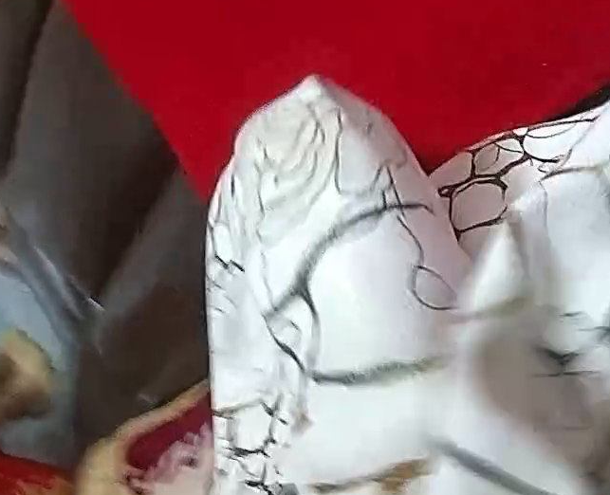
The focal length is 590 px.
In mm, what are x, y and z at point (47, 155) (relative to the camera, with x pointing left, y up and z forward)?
(320, 122, 664)

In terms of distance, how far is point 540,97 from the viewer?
0.867ft

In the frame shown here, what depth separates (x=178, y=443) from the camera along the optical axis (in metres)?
0.577

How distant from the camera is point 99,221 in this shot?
675 mm

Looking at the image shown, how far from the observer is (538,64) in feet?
0.849

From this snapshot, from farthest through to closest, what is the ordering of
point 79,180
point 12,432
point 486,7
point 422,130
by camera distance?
1. point 12,432
2. point 79,180
3. point 422,130
4. point 486,7

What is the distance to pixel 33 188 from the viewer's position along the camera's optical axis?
0.733 m

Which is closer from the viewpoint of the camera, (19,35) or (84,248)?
(19,35)

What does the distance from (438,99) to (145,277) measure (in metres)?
0.397

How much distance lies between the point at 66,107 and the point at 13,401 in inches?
19.24

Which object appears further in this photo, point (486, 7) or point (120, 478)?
point (120, 478)

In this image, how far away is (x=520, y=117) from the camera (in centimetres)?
27.6

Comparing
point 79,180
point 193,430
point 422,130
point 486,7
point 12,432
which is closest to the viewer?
point 486,7

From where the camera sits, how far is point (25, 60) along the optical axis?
23.91 inches

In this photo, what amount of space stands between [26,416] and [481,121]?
2.773ft

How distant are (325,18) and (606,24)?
0.161 m

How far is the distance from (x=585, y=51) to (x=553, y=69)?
20 mm

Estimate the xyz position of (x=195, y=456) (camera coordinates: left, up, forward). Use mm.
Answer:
(108, -191, 514)

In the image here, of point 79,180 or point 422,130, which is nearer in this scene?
point 422,130

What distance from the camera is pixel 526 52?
26.0 cm

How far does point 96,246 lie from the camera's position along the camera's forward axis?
0.715 m

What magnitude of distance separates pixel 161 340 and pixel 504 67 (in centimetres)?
48.2

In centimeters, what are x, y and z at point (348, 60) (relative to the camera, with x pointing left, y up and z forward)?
(-2.2, 11.0, 32.7)
